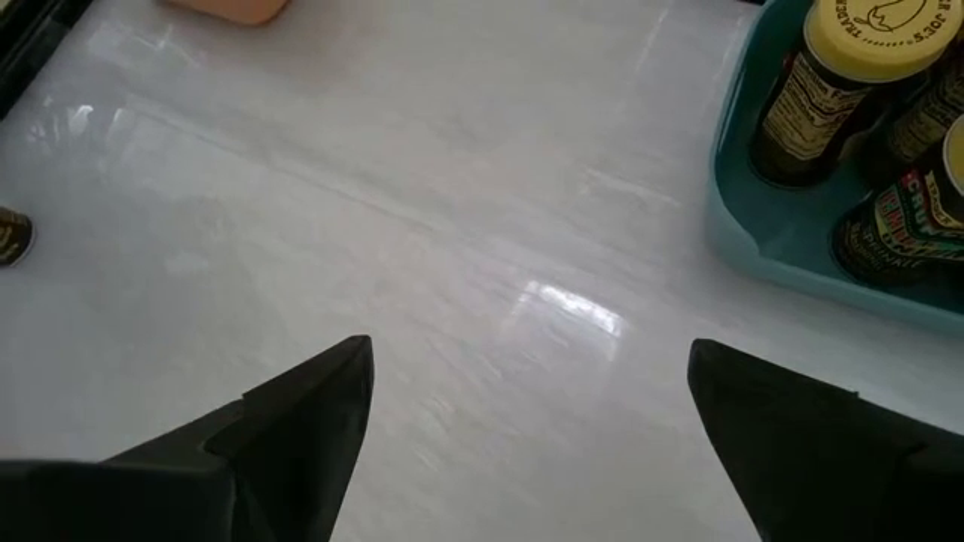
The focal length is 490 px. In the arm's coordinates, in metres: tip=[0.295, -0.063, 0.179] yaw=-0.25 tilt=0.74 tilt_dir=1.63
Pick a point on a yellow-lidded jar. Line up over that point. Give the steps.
Yellow-lidded jar: at (871, 39)
Where the gripper would land: (591, 406)
Error right in the picture: about 0.121 m
Error up in the picture: about 0.128 m
Picture right, in the arm's axes = (cos(yaw), sin(yaw)) = (cos(-0.25), sin(-0.25)) = (0.969, -0.247)
Picture up, in the arm's axes = (-sin(yaw), cos(yaw)) = (0.247, 0.969)
Move = error right * picture right + error up * picture up = 0.121 * (0.969, -0.247) + 0.128 * (0.247, 0.969) = (0.149, 0.094) m
Goal = tip + move = (0.295, -0.063) + (0.149, 0.094) = (0.444, 0.031) m
Distance to move = sqrt(0.149^2 + 0.094^2) = 0.176 m
Already lined up (within 0.02 m)? 0.176 >= 0.02, so no
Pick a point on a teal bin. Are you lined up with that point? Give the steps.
Teal bin: at (771, 223)
Where the gripper would land: (591, 406)
Error right in the picture: about 0.107 m
Error up in the picture: about 0.101 m
Picture right, in the arm's axes = (cos(yaw), sin(yaw)) = (cos(-0.25), sin(-0.25)) = (0.969, -0.247)
Picture up, in the arm's axes = (-sin(yaw), cos(yaw)) = (0.247, 0.969)
Move = error right * picture right + error up * picture up = 0.107 * (0.969, -0.247) + 0.101 * (0.247, 0.969) = (0.129, 0.071) m
Goal = tip + move = (0.295, -0.063) + (0.129, 0.071) = (0.424, 0.008) m
Distance to move = sqrt(0.129^2 + 0.071^2) = 0.147 m
Lined up (within 0.02 m)? 0.147 >= 0.02, so no
